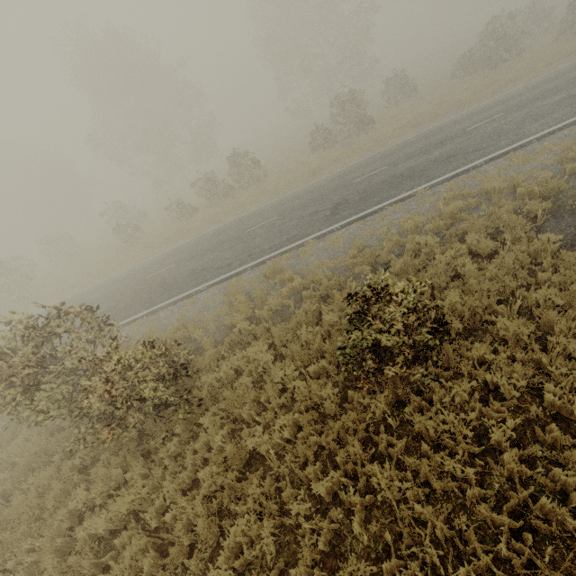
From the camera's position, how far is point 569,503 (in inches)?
135

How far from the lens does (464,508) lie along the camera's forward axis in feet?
12.4

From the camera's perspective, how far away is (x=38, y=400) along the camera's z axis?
19.0 feet

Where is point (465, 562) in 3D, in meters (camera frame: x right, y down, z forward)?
(1.97, 3.05, 3.20)

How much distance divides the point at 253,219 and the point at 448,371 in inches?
503

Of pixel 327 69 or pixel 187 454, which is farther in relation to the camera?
pixel 327 69

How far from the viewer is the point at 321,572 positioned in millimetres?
3746

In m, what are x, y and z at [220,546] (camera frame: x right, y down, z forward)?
(-1.07, 4.07, 4.53)

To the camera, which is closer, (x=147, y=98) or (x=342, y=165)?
(x=342, y=165)

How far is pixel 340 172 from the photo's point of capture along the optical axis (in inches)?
655

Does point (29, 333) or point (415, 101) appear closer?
point (29, 333)

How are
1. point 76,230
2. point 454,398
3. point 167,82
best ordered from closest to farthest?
point 454,398 < point 167,82 < point 76,230

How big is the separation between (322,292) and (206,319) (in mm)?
4088

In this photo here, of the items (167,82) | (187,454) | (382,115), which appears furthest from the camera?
(167,82)

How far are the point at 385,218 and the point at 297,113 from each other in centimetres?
3443

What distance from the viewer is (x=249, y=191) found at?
2228cm

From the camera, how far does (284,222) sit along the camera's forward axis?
44.2 ft

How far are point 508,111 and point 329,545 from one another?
1813 cm

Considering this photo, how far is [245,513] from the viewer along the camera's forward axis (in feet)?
15.4

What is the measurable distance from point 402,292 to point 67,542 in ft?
25.1

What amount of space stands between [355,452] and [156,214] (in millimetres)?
31051
